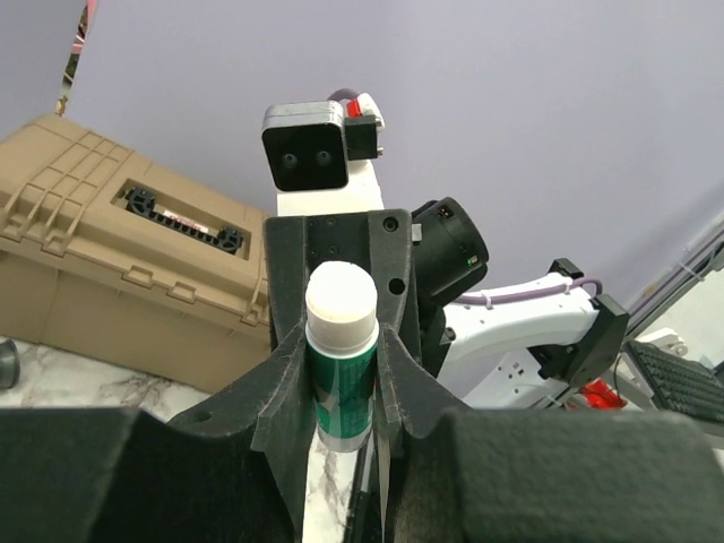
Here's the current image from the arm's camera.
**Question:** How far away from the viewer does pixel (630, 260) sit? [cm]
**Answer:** 78.0

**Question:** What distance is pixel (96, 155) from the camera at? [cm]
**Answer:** 55.6

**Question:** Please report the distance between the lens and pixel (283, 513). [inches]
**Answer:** 3.6

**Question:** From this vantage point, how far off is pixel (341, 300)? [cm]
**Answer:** 10.6

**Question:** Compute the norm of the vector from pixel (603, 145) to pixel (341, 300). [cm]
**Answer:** 74.3

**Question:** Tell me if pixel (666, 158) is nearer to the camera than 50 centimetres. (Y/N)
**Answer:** N.

